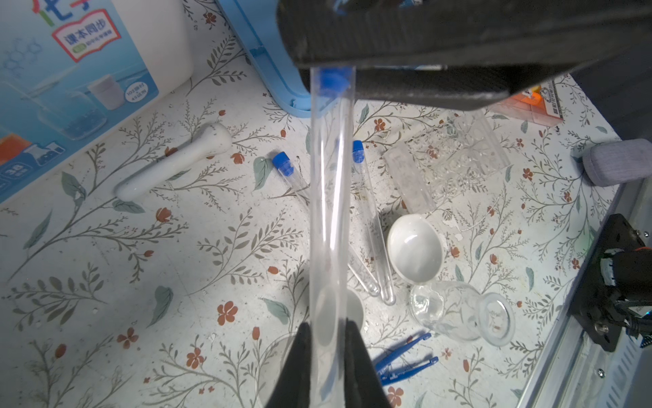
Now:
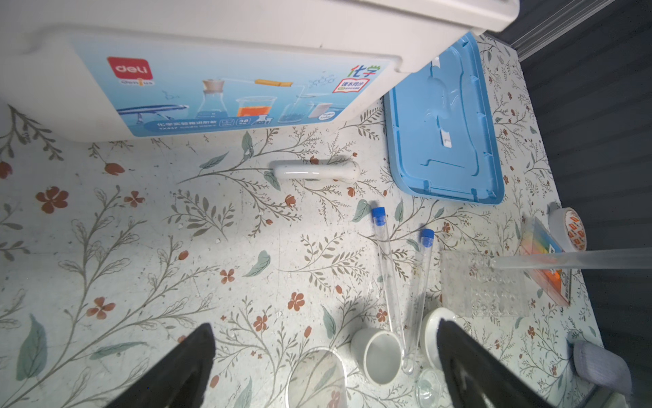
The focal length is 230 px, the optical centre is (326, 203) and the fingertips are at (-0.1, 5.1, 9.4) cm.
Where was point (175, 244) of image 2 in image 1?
[43, 347]
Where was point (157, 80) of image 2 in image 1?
out of view
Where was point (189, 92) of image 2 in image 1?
out of view
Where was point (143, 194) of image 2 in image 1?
out of view
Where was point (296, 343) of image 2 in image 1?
[248, 351]
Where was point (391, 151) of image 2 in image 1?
[264, 81]
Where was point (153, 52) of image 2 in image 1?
out of view
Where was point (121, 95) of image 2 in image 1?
out of view
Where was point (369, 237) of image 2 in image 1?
[285, 194]
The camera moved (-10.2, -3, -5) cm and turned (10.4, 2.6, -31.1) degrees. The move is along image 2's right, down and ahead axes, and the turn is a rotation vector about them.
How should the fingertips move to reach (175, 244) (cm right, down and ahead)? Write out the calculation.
Same point in image 1: (43, 347)
Lens distortion: small
With the camera's turn undone = (43, 347) rotated by (-10.4, -2.6, 31.1) degrees = (-59, 216)
Shift in x = -59 - 175 = -234 px
Pixels from centre = -59 - 326 = -385 px
Depth = (focal length * move right - pixels from centre * move ahead) / shift = (230 * (-10.2) - (-385) * (-5)) / (-234) = (-2346 - 1925) / (-234) = -4271 / (-234) = 18.3 cm
Right of the camera: about -12.1 cm
Down from the camera: about 3.0 cm
Offset = (right, down, depth) - fingertips = (-12.1, 3.0, 18.3) - (-0.1, 5.1, 9.4) = (-12.0, -2.1, 8.9) cm
If I closed now, would that point be between the fingertips? no
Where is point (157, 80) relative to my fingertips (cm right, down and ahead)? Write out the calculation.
Same point in image 1: out of view, so can't triangulate
Estimated depth: about 12.5 cm
Right of the camera: about -9.2 cm
Down from the camera: about -6.3 cm
Offset = (right, down, depth) - fingertips = (-9.2, -6.3, 12.5) - (-0.1, 5.1, 9.4) = (-9.1, -11.4, 3.1) cm
If I closed now, would that point be between the fingertips? no
